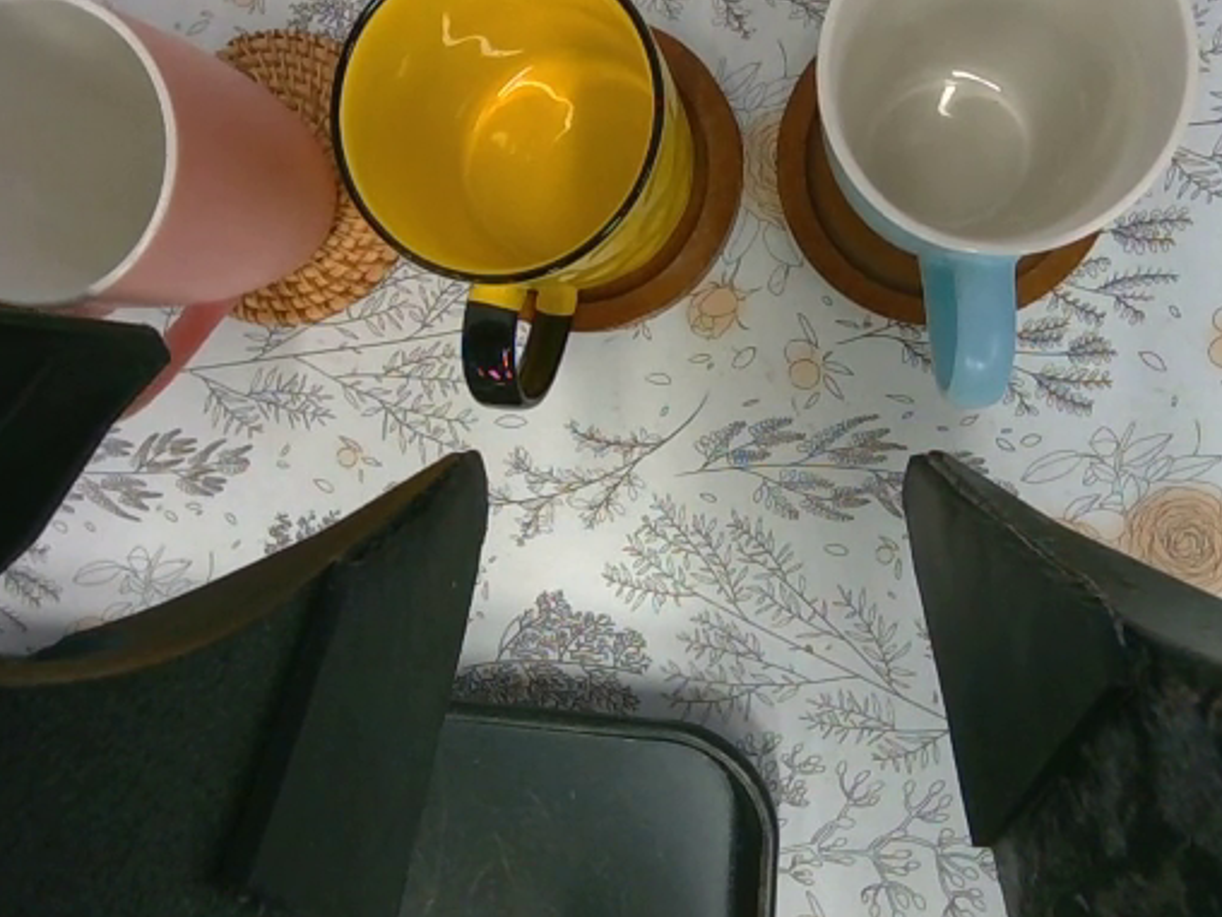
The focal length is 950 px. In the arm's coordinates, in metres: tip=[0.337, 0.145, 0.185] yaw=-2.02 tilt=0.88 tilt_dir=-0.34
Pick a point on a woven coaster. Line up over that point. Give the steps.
Woven coaster: pixel (287, 78)
Spot straight below the gripper: (770, 413)
Error right in the image ≈ -0.175 m
Error up in the image ≈ 0.122 m
Image right, in the arm's axes = (cos(yaw), sin(yaw)) = (cos(-2.02), sin(-2.02)) = (-0.434, -0.901)
Image up, in the arm's axes = (-sin(yaw), cos(yaw)) = (0.901, -0.434)
Move = error right × image right + error up × image up = -0.175 × (-0.434, -0.901) + 0.122 × (0.901, -0.434) = (0.186, 0.105) m
Target = tip + move = (0.337, 0.145) + (0.186, 0.105) = (0.523, 0.250) m
Distance to move = √(0.186² + 0.105²) = 0.214 m
Lined up to begin with (within 0.02 m)? 0.214 ≥ 0.02, so no
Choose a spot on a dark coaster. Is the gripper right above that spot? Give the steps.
Dark coaster: pixel (696, 203)
Spot straight below the gripper: (770, 413)
Error right in the image ≈ -0.024 m
Error up in the image ≈ 0.071 m
Image right, in the arm's axes = (cos(yaw), sin(yaw)) = (cos(-2.02), sin(-2.02)) = (-0.434, -0.901)
Image up, in the arm's axes = (-sin(yaw), cos(yaw)) = (0.901, -0.434)
Move = error right × image right + error up × image up = -0.024 × (-0.434, -0.901) + 0.071 × (0.901, -0.434) = (0.074, -0.009) m
Target = tip + move = (0.337, 0.145) + (0.074, -0.009) = (0.411, 0.136) m
Distance to move = √(0.074² + (-0.009)²) = 0.075 m
Lined up (within 0.02 m)? 0.075 ≥ 0.02, so no
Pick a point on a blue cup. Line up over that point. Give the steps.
Blue cup: pixel (1006, 58)
Spot straight below the gripper: (770, 413)
Error right in the image ≈ 0.073 m
Error up in the image ≈ 0.109 m
Image right, in the arm's axes = (cos(yaw), sin(yaw)) = (cos(-2.02), sin(-2.02)) = (-0.434, -0.901)
Image up, in the arm's axes = (-sin(yaw), cos(yaw)) = (0.901, -0.434)
Move = error right × image right + error up × image up = 0.073 × (-0.434, -0.901) + 0.109 × (0.901, -0.434) = (0.067, -0.113) m
Target = tip + move = (0.337, 0.145) + (0.067, -0.113) = (0.404, 0.032) m
Distance to move = √(0.067² + (-0.113)²) = 0.131 m
Lined up to begin with (within 0.02 m)? 0.131 ≥ 0.02, so no
